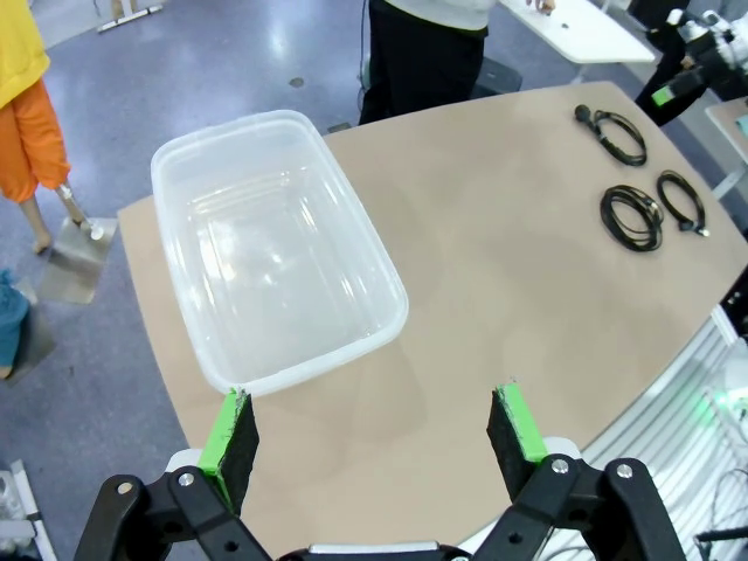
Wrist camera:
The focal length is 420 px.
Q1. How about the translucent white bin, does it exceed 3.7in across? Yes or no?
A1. Yes

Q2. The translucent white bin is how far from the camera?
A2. 20.3in

